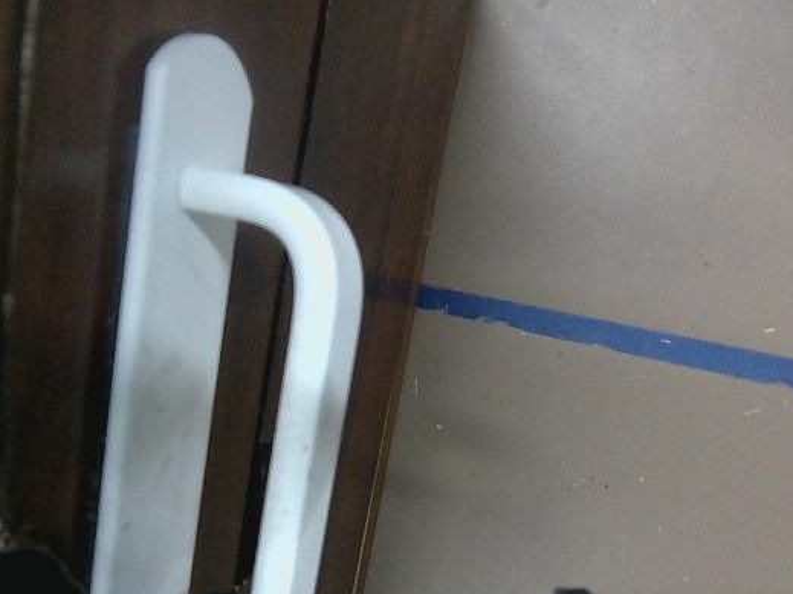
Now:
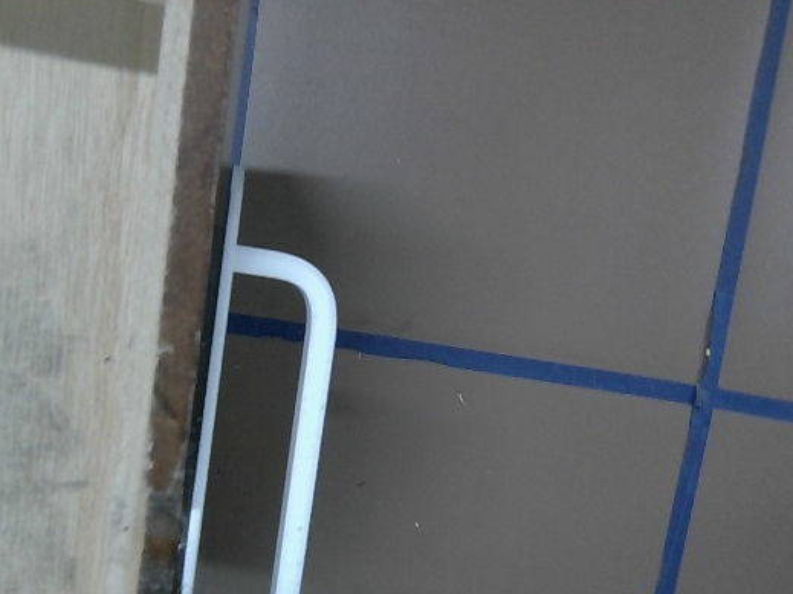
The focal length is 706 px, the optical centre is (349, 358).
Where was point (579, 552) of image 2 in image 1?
out of view
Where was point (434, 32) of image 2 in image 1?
out of view
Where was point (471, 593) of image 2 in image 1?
out of view
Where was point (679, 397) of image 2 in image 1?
out of view
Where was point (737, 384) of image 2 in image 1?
out of view
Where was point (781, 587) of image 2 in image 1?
out of view
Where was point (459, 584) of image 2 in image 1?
out of view
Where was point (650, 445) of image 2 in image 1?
out of view
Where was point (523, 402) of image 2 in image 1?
out of view
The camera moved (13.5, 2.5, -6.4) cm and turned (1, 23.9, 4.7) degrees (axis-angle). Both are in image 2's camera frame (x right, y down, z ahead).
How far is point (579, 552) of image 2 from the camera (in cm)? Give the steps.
Match in image 1: out of view, so can't triangulate
Depth by eye ≈ 34.6 cm
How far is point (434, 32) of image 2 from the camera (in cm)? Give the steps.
Match in image 1: out of view, so can't triangulate
Depth by eye ≈ 31.9 cm
